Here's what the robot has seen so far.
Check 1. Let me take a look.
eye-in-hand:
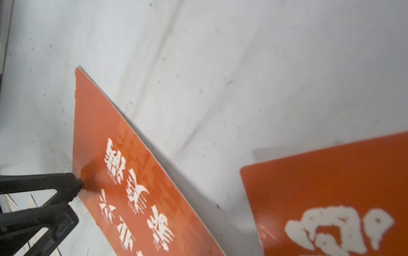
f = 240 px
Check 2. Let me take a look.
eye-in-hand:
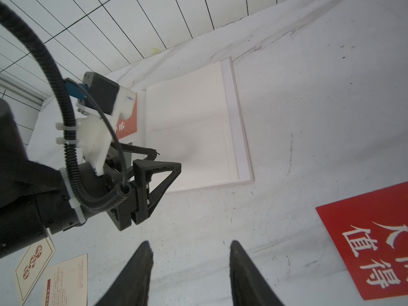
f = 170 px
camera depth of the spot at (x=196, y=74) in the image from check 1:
90 millimetres
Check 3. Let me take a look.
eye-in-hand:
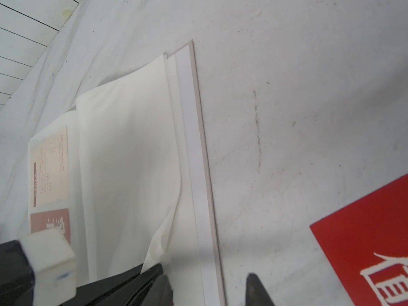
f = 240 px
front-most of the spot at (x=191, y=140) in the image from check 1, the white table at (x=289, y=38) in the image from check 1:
the white table at (x=289, y=38) in the image from check 1
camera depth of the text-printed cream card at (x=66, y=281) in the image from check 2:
335 millimetres
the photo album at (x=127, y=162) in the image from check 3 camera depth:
276 millimetres
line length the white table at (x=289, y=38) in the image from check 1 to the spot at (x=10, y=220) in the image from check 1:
157 millimetres
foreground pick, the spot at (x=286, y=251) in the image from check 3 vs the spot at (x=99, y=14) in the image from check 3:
the spot at (x=286, y=251) in the image from check 3
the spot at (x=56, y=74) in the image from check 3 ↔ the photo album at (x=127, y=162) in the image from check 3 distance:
280 millimetres
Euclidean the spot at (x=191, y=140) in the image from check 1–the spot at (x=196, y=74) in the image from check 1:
24 millimetres
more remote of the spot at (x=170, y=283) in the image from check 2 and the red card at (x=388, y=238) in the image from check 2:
the spot at (x=170, y=283) in the image from check 2
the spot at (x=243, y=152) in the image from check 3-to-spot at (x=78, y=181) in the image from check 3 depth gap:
128 millimetres
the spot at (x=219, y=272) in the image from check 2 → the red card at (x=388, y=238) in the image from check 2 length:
199 millimetres
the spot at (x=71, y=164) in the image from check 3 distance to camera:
321 millimetres
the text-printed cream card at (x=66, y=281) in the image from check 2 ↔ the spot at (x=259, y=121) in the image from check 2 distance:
488 millimetres
